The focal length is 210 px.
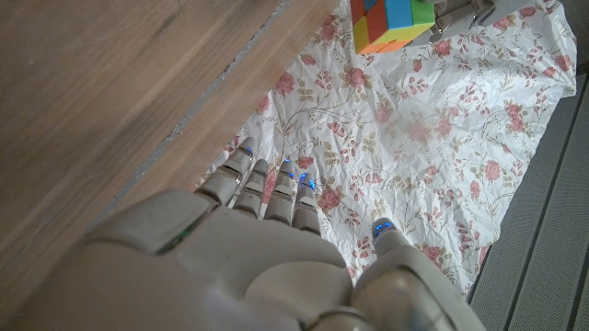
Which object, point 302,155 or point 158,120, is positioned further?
point 302,155

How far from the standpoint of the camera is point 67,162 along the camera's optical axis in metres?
0.152

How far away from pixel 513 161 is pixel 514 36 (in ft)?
1.416

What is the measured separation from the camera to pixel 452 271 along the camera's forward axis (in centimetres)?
61.6

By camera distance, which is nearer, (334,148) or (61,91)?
(61,91)

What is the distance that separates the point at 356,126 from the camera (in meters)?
0.590

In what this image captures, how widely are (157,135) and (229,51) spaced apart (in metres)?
0.125

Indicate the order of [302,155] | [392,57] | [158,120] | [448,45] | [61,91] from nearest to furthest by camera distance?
[61,91]
[158,120]
[302,155]
[392,57]
[448,45]

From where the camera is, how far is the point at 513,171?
69.2cm

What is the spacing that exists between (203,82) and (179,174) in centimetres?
17.8

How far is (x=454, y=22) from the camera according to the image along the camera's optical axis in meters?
0.213

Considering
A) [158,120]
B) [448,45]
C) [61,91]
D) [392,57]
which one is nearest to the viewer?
[61,91]

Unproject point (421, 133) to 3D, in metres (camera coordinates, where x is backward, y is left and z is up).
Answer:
(-0.609, -0.363, 0.107)

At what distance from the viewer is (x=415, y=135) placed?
1.994 feet

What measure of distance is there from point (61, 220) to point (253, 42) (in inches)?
11.00

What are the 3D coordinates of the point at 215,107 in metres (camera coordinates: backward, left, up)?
(-0.319, 0.127, 0.094)

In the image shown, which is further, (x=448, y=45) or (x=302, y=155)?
(x=448, y=45)

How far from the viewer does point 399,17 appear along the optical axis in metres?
0.166

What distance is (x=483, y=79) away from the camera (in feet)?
2.226

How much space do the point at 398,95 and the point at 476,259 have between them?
1.686ft

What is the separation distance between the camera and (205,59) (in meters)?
0.221

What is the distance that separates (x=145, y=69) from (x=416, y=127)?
649mm

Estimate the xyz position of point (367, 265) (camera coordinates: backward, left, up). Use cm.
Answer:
(-58.2, -19.6, -24.1)
